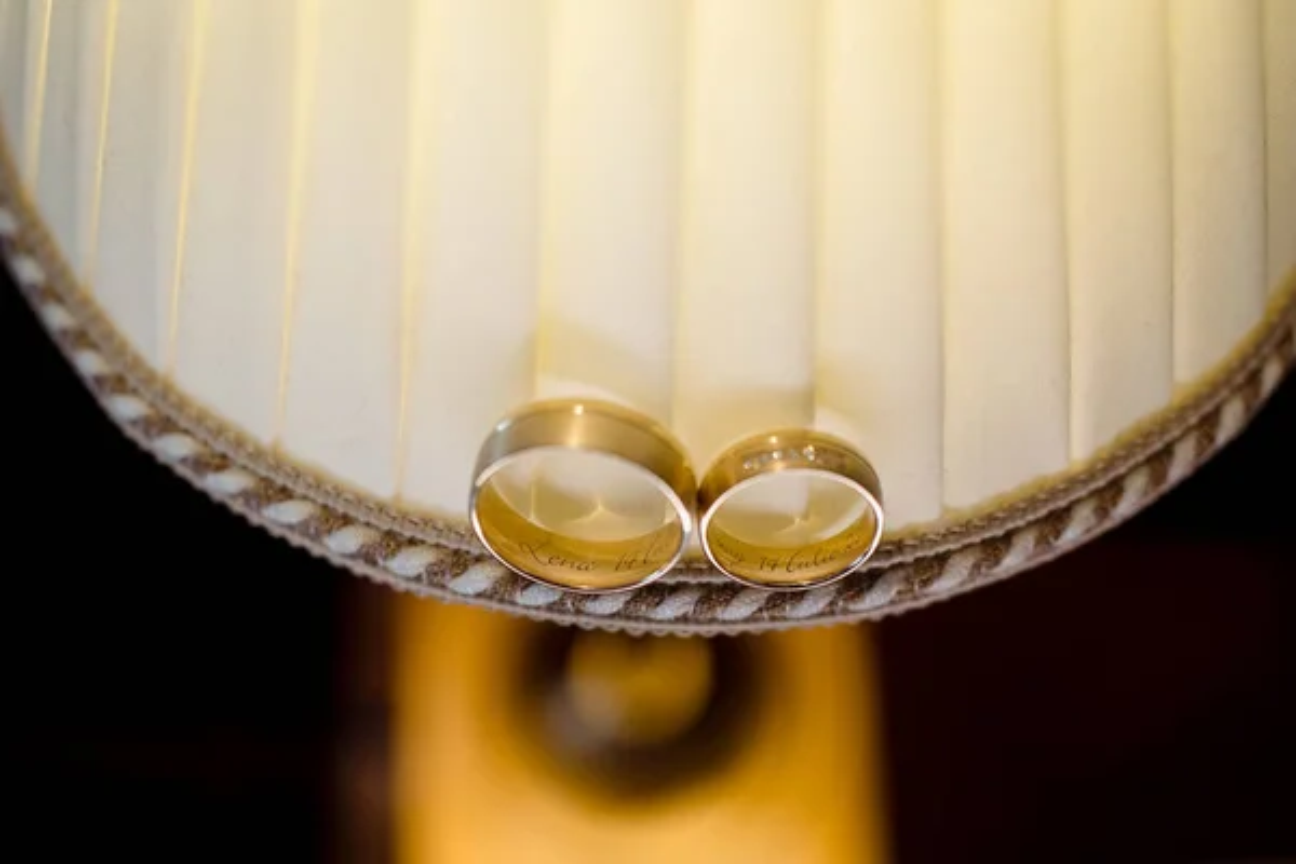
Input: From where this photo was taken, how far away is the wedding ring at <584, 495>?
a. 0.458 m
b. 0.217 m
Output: b
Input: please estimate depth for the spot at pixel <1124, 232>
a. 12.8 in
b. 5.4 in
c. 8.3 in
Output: c
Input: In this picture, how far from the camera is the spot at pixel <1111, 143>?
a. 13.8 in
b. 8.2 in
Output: b
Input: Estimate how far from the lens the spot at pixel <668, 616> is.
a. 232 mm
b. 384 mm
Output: a
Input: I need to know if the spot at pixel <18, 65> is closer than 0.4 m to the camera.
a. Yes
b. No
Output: a
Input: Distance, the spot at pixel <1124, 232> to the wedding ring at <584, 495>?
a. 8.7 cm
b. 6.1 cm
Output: b
